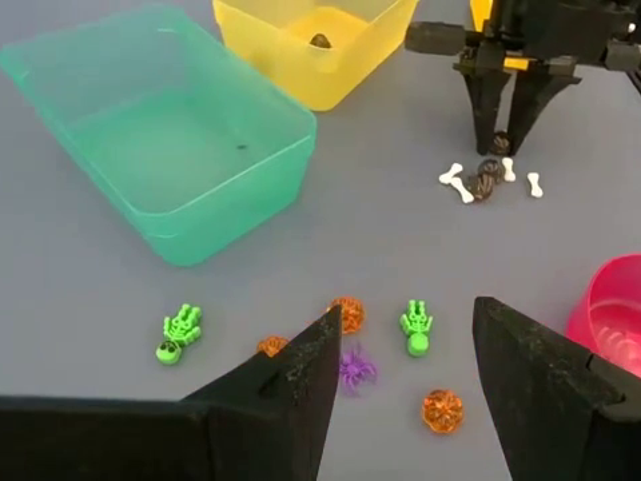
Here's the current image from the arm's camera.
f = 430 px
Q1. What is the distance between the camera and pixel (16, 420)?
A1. 3.7 cm

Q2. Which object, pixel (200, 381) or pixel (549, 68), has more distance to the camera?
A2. Pixel (549, 68)

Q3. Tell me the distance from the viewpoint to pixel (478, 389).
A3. 25.0 cm

